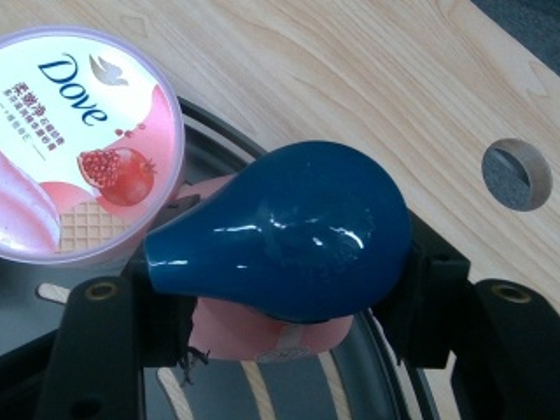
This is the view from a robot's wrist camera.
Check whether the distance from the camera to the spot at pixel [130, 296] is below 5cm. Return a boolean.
False
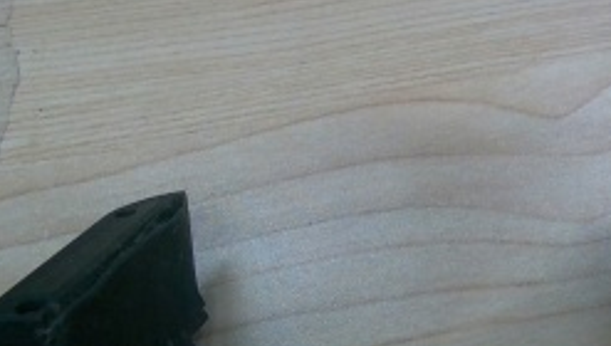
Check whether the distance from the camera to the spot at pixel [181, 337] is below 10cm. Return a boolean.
True
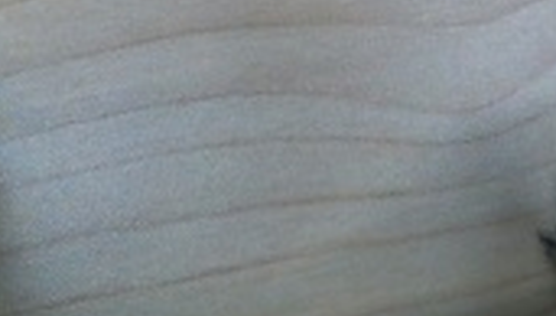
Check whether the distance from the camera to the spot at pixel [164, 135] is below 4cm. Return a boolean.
False
